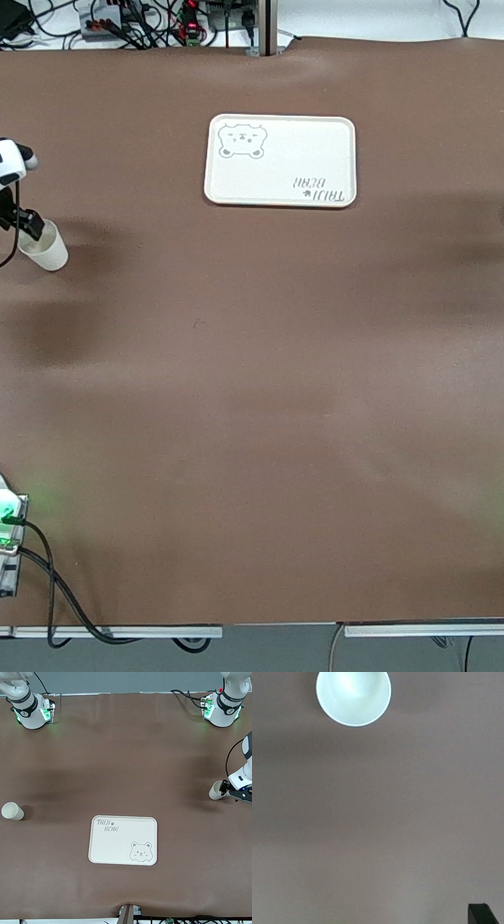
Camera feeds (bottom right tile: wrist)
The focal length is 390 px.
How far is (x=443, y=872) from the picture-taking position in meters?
0.592

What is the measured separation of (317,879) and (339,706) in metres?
0.289

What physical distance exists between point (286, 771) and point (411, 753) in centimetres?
16.8

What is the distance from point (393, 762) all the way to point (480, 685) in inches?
5.69

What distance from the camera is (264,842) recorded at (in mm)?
573

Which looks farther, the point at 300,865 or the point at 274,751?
the point at 300,865

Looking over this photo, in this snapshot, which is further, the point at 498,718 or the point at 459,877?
the point at 459,877

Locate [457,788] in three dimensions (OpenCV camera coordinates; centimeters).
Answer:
(10.7, -1.4, 52.7)

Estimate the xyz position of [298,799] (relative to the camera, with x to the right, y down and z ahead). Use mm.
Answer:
(-110, 1, 539)

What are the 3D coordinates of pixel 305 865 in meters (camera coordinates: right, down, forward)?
(-0.107, 0.099, 0.590)

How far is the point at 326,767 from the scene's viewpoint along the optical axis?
1.691 feet

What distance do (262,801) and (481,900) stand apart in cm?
36.3

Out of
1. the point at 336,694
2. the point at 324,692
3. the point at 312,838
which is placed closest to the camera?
the point at 324,692

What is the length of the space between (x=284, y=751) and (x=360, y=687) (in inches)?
5.33

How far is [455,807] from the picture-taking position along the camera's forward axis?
1.773 ft

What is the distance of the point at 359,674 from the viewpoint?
0.434m

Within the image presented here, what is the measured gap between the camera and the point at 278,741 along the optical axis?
1.639 feet

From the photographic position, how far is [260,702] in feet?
1.563

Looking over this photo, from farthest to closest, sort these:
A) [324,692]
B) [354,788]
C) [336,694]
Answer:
1. [354,788]
2. [336,694]
3. [324,692]

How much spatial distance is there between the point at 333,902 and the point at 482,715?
36.1 centimetres

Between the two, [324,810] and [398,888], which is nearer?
[324,810]

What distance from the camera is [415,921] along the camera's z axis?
0.639m

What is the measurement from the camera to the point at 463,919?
2.083ft
